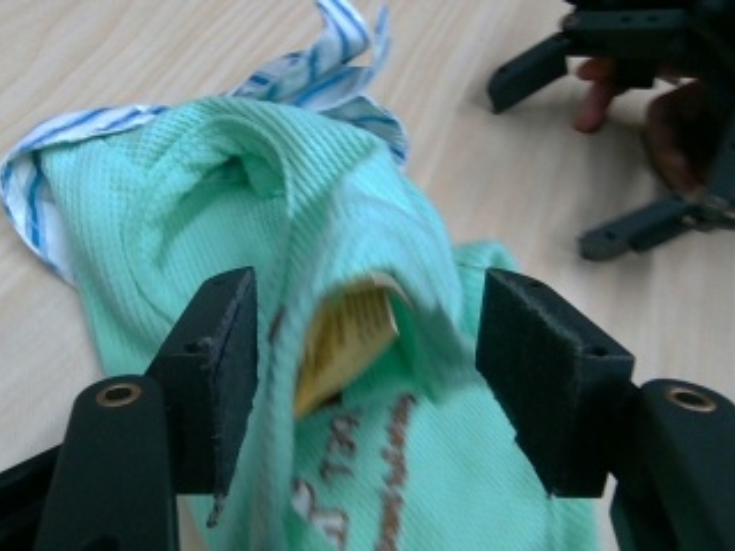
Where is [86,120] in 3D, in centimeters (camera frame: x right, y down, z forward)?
(-9.6, -5.3, 16.3)

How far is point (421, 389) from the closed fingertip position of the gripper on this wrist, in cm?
6.5

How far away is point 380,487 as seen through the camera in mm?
152

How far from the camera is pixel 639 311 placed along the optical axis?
223 mm

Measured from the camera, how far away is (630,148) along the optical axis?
28.5 centimetres

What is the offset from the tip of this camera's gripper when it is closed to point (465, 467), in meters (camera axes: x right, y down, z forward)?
(0.031, 0.054, 0.050)

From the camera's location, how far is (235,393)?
81 mm

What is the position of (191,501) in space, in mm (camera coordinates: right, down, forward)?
(-46, 59, 126)

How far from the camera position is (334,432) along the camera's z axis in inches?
6.06

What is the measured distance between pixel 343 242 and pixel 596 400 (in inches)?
1.94

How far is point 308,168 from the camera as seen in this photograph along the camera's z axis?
11.2 cm

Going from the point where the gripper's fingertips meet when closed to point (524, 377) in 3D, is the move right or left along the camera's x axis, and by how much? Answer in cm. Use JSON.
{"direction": "right", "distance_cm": 2.7}

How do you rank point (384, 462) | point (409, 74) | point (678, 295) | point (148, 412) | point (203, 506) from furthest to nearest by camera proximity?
point (409, 74) → point (678, 295) → point (384, 462) → point (203, 506) → point (148, 412)

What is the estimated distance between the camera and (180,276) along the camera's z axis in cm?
16.1

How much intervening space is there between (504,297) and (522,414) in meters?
0.021

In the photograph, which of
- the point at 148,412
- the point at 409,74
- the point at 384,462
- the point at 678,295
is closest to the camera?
the point at 148,412

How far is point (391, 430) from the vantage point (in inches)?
6.38

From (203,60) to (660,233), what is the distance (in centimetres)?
21.1

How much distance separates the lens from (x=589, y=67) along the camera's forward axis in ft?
0.868

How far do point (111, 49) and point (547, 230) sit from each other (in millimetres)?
214

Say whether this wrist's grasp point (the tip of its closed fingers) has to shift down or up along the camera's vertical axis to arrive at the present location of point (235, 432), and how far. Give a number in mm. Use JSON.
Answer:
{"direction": "down", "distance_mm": 18}

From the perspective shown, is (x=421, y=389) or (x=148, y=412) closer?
(x=148, y=412)

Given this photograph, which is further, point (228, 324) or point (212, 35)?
point (212, 35)

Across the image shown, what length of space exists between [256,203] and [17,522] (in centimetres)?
13.0

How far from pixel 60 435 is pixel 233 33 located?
201 mm

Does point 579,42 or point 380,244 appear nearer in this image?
point 380,244

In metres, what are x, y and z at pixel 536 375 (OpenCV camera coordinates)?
(0.028, 0.016, 0.085)
